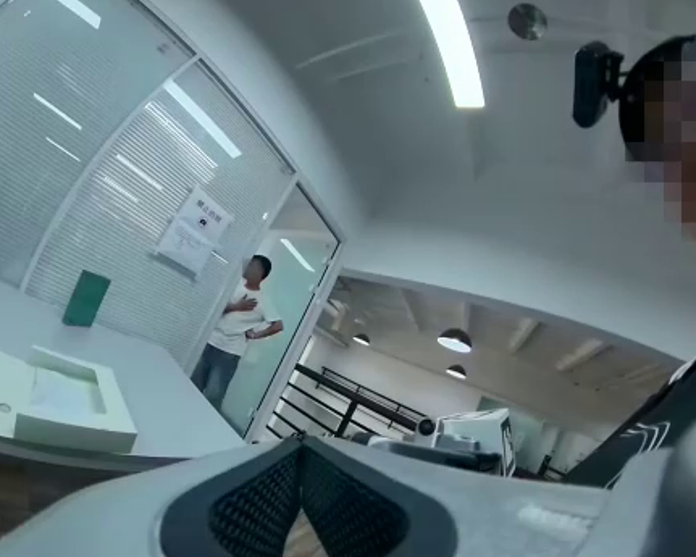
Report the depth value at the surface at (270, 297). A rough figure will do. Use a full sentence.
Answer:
The photo places the surface at (270, 297) at a depth of 2.0 m.
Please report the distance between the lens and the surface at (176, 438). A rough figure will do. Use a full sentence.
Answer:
The range from the camera to the surface at (176, 438) is 0.5 m.
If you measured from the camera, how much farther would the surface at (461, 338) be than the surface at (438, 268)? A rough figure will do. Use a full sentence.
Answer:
The difference in camera distance, the surface at (461, 338) minus the surface at (438, 268), is 1.1 m.
